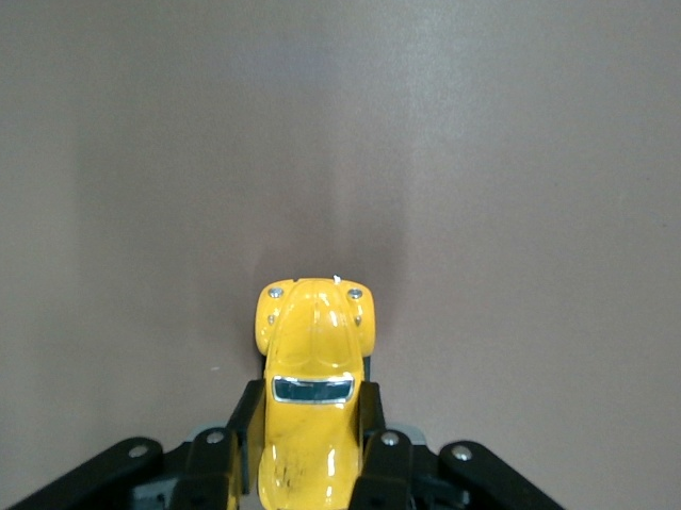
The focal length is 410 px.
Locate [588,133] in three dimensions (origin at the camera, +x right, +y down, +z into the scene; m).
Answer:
(0.107, -0.052, 0.175)

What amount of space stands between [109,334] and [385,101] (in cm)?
15.3

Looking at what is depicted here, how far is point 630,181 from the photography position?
0.579 ft

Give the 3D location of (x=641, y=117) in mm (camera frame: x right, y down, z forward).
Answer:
(129, -59, 175)

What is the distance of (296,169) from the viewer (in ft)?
0.568

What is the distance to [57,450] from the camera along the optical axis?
0.579 ft

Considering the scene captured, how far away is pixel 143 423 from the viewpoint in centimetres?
17.7

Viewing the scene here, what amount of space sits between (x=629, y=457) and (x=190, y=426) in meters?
0.196

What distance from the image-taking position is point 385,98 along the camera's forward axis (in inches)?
6.79

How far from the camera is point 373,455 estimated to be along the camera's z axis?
0.357 ft

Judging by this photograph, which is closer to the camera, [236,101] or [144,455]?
[144,455]

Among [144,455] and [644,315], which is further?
[644,315]

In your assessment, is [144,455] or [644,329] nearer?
[144,455]

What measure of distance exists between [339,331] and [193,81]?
11.9 centimetres

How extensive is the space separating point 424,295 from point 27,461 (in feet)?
0.607

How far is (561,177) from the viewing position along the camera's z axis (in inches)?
6.93

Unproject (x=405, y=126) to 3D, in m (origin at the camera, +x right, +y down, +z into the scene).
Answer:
(0.027, -0.054, 0.173)

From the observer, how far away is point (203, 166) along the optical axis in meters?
0.172

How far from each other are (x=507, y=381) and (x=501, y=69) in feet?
0.442

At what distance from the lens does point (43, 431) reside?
176 mm

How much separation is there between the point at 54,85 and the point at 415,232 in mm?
161
